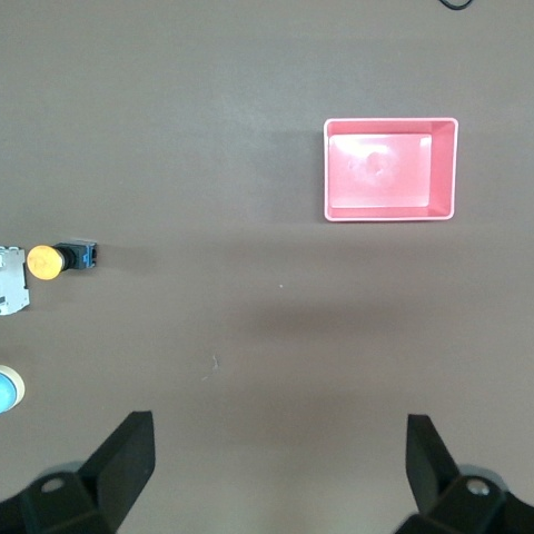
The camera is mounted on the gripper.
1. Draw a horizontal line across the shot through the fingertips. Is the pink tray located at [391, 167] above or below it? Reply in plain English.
In the shot, the pink tray located at [391, 167] is above the fingertips.
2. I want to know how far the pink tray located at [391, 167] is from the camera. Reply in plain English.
The distance between the lens and the pink tray is 53.1 cm.
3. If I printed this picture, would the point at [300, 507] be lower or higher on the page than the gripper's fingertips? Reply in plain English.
In the picture, the point at [300, 507] appears lower than the gripper's fingertips.
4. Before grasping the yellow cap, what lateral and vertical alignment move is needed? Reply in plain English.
The gripper is lined up with the yellow cap once it moves 28.1 cm to the left and 3.3 cm up.
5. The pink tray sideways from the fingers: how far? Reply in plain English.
Seen from the wrist camera, the pink tray is offset from the fingertips by 11.0 cm to the right.
